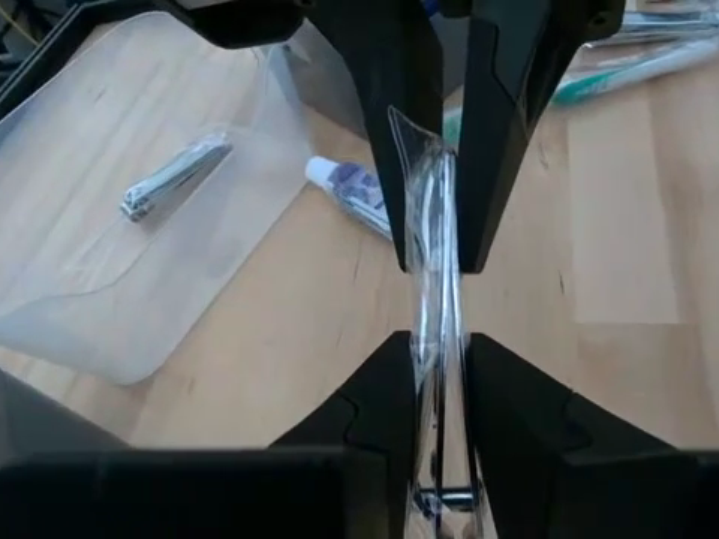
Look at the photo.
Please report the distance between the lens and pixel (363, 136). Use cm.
Its depth is about 30.5 cm.
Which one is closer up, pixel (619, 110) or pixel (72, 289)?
Closer: pixel (619, 110)
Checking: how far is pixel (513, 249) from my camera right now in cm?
Estimated at 22.8 cm.
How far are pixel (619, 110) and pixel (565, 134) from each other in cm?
Close to 3.3 cm.
